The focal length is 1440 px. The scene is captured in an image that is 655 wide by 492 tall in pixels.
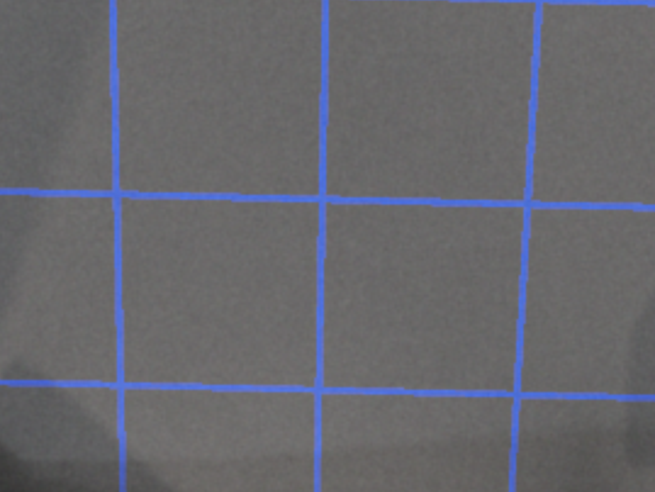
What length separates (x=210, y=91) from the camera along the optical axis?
0.472ft

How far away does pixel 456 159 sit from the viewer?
0.14 meters

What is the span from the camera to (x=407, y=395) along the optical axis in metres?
0.15

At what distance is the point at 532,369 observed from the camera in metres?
0.15

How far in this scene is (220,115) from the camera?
0.474 ft

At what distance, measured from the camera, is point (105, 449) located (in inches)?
6.14

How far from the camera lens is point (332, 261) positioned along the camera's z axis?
149mm
